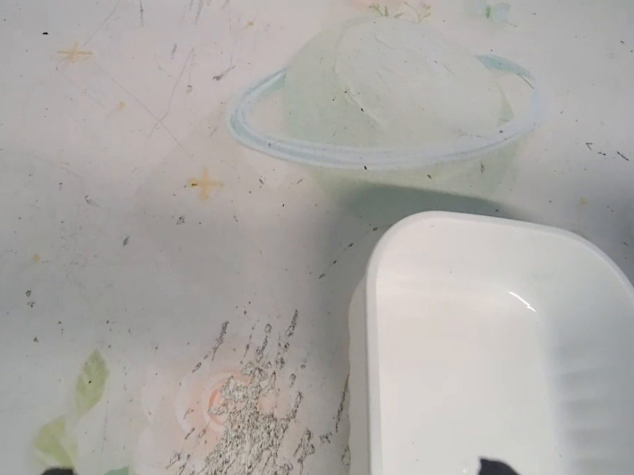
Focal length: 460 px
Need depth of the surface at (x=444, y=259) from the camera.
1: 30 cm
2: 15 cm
1
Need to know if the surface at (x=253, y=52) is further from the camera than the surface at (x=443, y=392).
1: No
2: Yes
2
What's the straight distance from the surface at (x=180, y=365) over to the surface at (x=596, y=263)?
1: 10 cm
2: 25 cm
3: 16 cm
2
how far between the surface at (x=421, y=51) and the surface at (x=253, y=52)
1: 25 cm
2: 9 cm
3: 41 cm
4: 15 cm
4
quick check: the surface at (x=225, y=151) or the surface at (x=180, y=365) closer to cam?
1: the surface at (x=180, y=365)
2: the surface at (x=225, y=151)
1
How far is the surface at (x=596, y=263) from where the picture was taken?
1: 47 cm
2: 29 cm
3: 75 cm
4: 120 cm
2
